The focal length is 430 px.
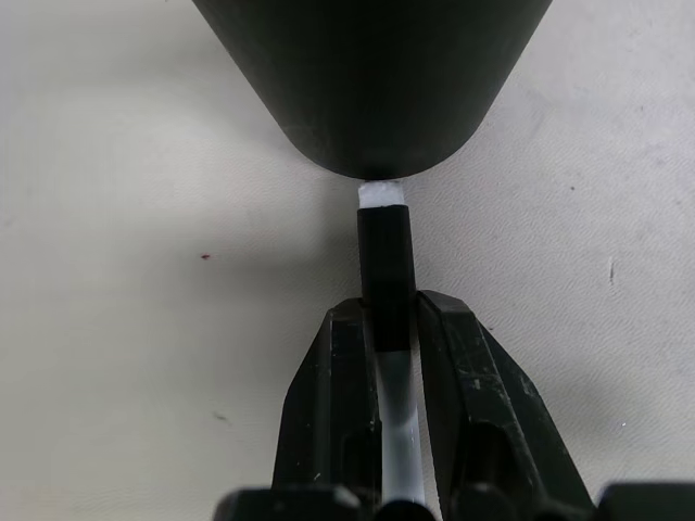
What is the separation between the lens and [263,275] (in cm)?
11.6

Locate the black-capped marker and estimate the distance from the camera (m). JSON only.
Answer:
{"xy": [387, 261], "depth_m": 0.096}

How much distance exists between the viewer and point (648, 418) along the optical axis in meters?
0.104

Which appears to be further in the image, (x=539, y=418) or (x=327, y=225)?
(x=327, y=225)

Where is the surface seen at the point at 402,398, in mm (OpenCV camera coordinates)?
(12, 30, 96)

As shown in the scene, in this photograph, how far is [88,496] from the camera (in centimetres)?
11.5

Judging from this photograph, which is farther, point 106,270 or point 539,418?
point 106,270

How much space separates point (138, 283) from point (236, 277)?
0.094 feet

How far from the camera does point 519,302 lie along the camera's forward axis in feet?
0.362

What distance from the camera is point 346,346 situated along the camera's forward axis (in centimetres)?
7.5

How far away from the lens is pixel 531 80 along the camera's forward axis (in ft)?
0.393

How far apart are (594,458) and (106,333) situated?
0.435ft

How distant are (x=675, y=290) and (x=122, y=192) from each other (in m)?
0.153

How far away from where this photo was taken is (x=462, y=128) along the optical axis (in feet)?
0.331

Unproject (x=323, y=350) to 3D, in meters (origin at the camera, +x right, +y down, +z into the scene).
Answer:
(-0.004, 0.015, 0.076)

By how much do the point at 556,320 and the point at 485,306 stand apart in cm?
1.8

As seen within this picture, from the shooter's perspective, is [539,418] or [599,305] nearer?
[539,418]

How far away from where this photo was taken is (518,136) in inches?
4.60
